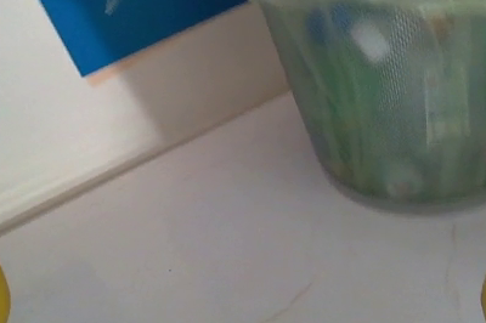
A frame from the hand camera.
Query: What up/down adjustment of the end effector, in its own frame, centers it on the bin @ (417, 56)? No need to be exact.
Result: down 4 cm
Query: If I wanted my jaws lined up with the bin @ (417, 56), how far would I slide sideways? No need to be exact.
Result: right 12 cm
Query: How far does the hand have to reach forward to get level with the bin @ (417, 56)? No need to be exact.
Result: 23 cm
